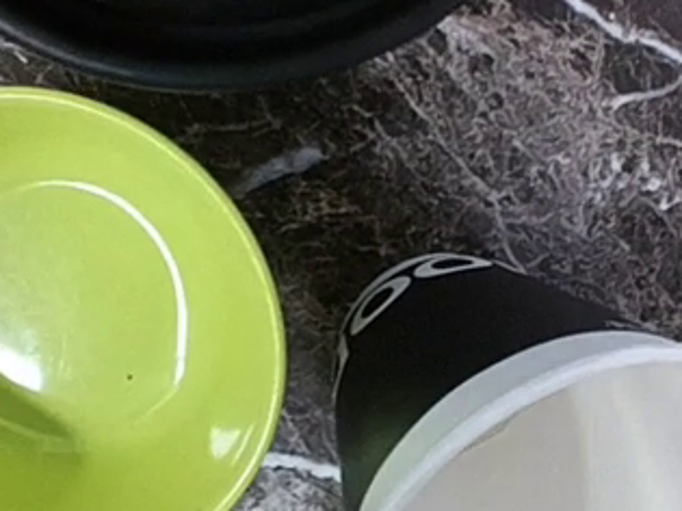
the spot at <477, 278> vs the spot at <670, 159> nearer - The spot at <477, 278>
viewer distance to the lime-green bowl at <37, 330> - 0.183 m
nearer of the spot at <382, 297> and the spot at <657, 267> - The spot at <382, 297>
depth at the spot at <9, 46> - 0.175 m
distance camera to the spot at <182, 507> - 0.165 m
the spot at <128, 245> camera depth - 0.179 m
